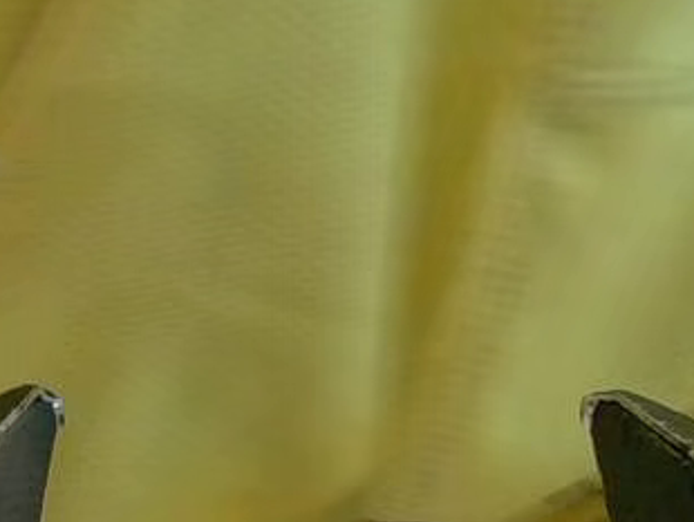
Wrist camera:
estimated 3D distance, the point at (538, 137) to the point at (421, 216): 17 mm.
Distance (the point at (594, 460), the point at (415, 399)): 25 mm.
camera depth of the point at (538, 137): 117 mm.
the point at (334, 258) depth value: 113 mm.
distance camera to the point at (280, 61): 112 mm.
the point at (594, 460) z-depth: 125 mm.
